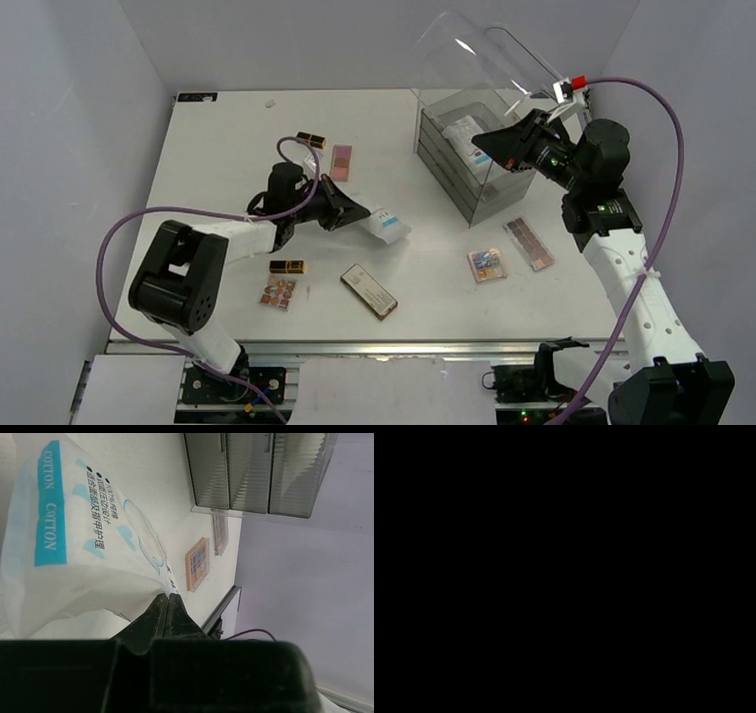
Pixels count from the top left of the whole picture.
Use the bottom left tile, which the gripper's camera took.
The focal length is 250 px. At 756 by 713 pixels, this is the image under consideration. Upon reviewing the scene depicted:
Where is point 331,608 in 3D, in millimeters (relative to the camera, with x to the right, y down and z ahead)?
(411, 102, 716)

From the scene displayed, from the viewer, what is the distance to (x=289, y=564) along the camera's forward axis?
0.73 m

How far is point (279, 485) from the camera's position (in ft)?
0.97

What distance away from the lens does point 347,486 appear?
60.5 centimetres

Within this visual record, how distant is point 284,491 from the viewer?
0.30 m

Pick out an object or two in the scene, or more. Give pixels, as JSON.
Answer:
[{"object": "packet", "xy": [76, 543]}]

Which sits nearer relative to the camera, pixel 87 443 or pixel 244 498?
pixel 87 443

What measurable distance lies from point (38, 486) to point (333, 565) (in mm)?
736

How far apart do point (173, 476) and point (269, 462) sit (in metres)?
0.11

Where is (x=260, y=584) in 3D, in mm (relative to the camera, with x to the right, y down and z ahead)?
(229, 37, 789)

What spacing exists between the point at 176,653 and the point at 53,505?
9.2cm

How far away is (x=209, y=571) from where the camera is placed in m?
0.48

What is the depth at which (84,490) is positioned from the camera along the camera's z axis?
4.31 inches

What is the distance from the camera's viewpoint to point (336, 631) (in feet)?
2.40

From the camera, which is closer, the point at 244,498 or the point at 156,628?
the point at 156,628

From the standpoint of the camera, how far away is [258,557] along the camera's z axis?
760mm

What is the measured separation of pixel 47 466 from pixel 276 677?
0.11 metres

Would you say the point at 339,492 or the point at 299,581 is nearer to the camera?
the point at 339,492
